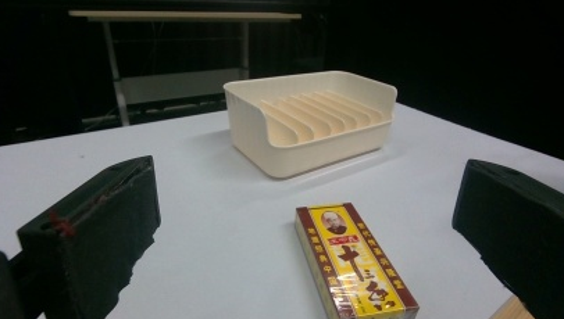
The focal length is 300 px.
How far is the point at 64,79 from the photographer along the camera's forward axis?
1.50m

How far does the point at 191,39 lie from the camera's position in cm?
192.1

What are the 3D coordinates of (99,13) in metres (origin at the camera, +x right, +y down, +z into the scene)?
(-0.604, -0.484, 0.979)

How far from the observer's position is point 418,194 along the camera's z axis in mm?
374

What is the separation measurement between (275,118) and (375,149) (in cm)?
17.7

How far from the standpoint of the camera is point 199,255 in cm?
26.9

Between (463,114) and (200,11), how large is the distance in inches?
40.06

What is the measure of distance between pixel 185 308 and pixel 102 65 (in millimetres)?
1915

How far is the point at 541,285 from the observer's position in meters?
0.07

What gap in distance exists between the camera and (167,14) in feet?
3.58

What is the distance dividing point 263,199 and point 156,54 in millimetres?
1834

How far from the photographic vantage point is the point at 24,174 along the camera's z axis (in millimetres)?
361

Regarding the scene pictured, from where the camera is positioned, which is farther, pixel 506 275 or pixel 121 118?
pixel 121 118

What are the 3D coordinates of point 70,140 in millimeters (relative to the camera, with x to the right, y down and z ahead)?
(-315, -28, 441)

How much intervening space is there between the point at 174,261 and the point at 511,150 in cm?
54.4

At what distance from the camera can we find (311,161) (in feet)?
1.28

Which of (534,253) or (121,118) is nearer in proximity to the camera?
(534,253)

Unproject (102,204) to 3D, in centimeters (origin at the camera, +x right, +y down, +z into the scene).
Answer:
(-3.7, 0.9, 6.2)

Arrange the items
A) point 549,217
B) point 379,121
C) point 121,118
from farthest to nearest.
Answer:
point 121,118 > point 379,121 > point 549,217

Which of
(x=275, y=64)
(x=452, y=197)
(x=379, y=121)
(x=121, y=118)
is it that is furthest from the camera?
(x=275, y=64)

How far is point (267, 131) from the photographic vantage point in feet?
1.15

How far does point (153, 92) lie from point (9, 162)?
1487mm

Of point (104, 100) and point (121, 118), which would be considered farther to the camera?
point (104, 100)
